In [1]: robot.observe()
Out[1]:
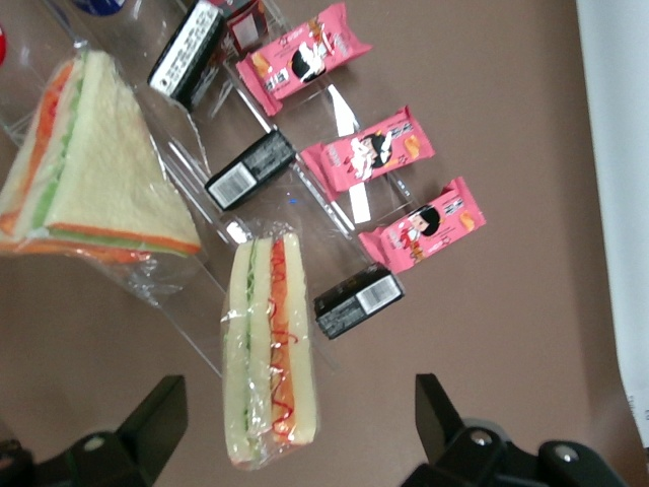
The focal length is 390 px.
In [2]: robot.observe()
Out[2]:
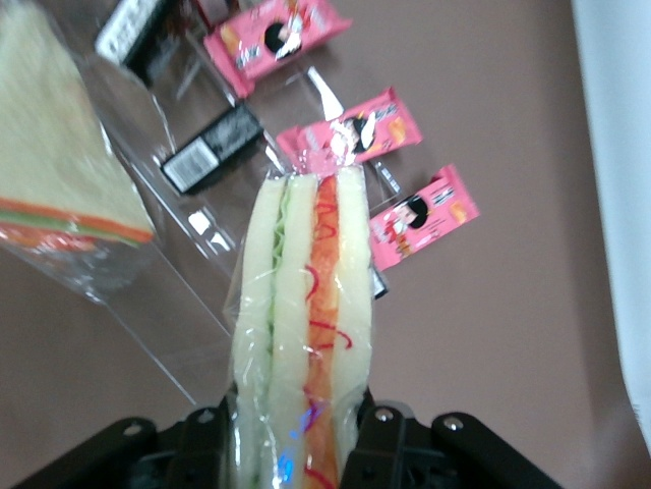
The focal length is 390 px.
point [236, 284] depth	0.397 m
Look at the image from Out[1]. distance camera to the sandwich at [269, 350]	0.235 m
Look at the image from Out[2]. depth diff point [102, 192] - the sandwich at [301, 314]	0.092 m
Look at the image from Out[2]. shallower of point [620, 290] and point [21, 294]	point [21, 294]
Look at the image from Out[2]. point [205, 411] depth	0.110 m
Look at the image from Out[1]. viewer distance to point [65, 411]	0.444 m
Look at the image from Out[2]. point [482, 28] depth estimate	0.423 m
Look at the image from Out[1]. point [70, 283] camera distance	0.430 m
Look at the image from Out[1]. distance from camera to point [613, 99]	0.474 m
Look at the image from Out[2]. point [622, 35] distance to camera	0.445 m
